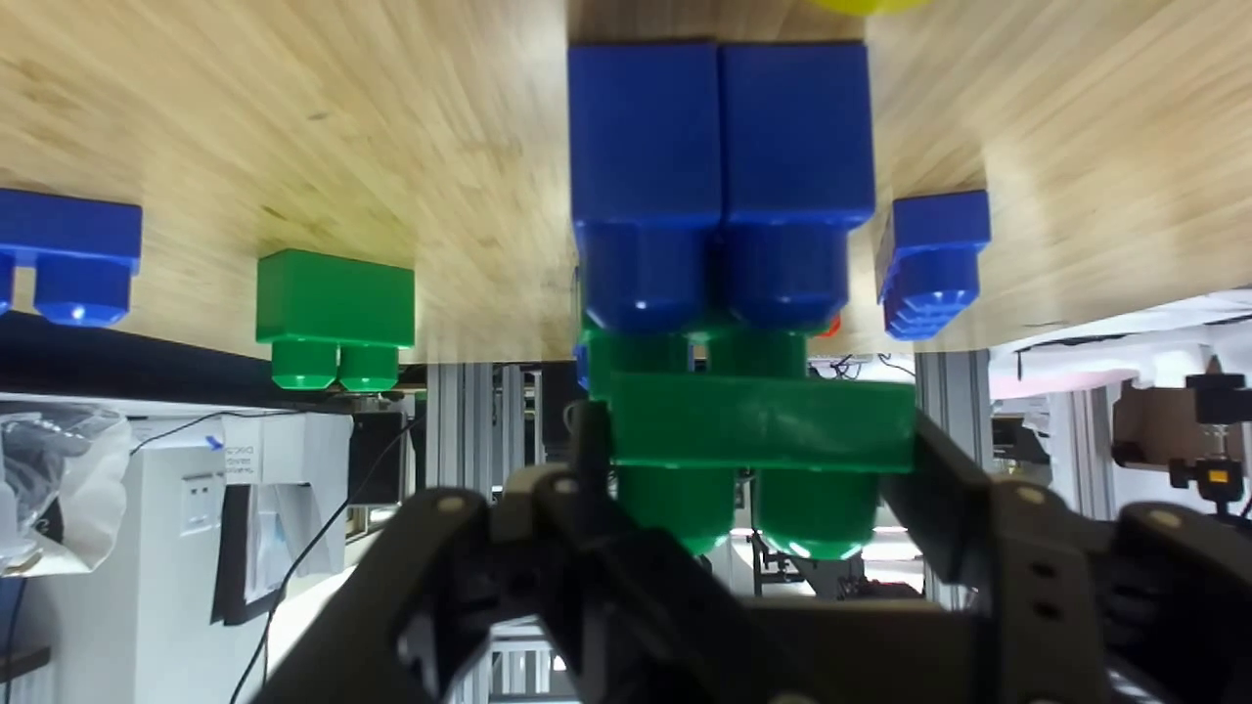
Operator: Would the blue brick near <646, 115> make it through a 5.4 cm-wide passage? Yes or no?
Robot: yes
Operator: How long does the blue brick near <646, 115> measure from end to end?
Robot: 5.8 cm
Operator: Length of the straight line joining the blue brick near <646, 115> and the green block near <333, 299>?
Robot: 21.4 cm
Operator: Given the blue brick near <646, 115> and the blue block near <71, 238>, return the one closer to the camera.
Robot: the blue brick
